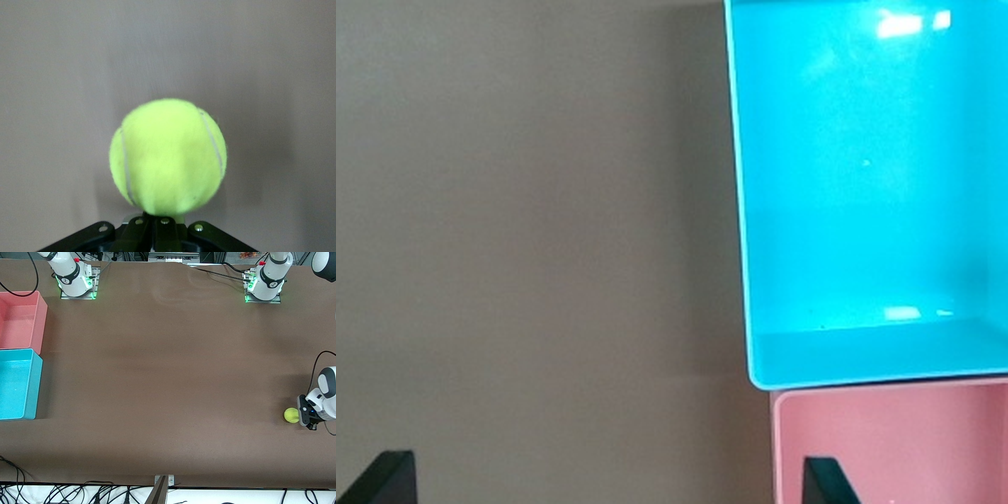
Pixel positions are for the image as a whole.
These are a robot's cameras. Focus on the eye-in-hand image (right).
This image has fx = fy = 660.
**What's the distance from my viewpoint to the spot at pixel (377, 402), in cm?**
The camera sees the spot at pixel (377, 402) at a depth of 63.2 cm.

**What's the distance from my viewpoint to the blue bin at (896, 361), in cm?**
The camera sees the blue bin at (896, 361) at a depth of 53.9 cm.

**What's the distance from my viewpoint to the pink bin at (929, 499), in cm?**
The camera sees the pink bin at (929, 499) at a depth of 64.6 cm.

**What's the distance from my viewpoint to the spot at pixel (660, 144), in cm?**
The camera sees the spot at pixel (660, 144) at a depth of 58.2 cm.

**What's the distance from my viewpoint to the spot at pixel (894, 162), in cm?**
The camera sees the spot at pixel (894, 162) at a depth of 58.3 cm.

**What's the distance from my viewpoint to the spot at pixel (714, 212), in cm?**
The camera sees the spot at pixel (714, 212) at a depth of 59.3 cm.

